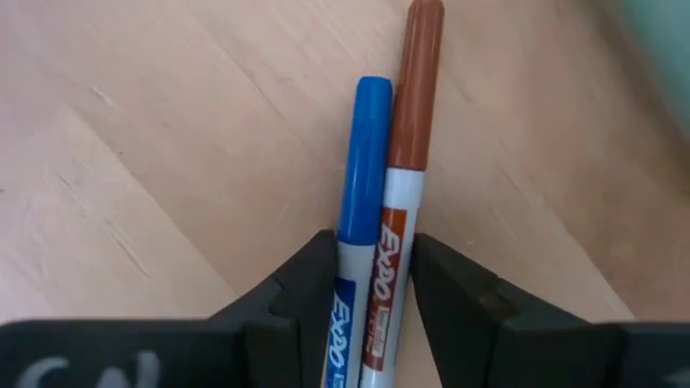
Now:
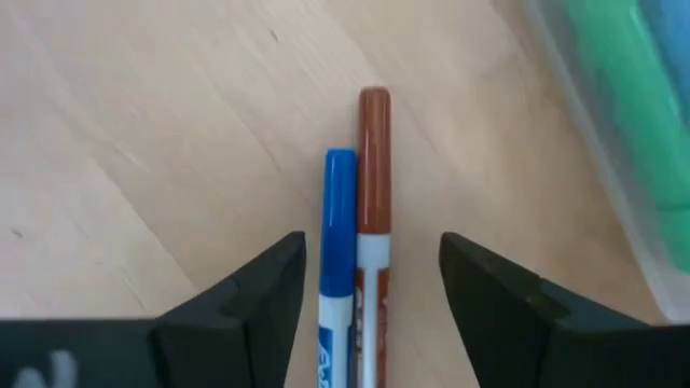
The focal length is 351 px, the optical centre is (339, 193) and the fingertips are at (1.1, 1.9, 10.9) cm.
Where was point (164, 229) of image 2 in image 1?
[151, 178]
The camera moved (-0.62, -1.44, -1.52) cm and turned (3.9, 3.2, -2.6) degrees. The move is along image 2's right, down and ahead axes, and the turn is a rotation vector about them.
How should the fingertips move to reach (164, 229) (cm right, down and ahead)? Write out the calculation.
Match in image 1: (151, 178)
Lens distortion: small
Corrected for the turn = (151, 178) rotated by (-3.9, -3.2, 2.6) degrees = (126, 193)
Parallax in x = 126 − 164 = -38 px
Pixels from centre = 126 − 339 = -213 px
Depth = (focal length × move right − pixels from centre × move ahead) / parallax = (351 × (-0.62) − (-213) × (-1.52)) / (-38) = (-217.62 − 323.76) / (-38) = -541.38 / (-38) = 14.2 cm
Right of the camera = (x − centre x) × depth / focal length = (164 − 339) × 14.2 / 351 = -7.1 cm
Down from the camera = (y − centre y) × depth / focal length = (229 − 193) × 14.2 / 351 = 1.5 cm
Offset = (right, down, depth) − fingertips = (-7.1, 1.5, 14.2) − (1.1, 1.9, 10.9) = (-8.2, -0.4, 3.3) cm
If I closed now, would that point be between the fingertips? no
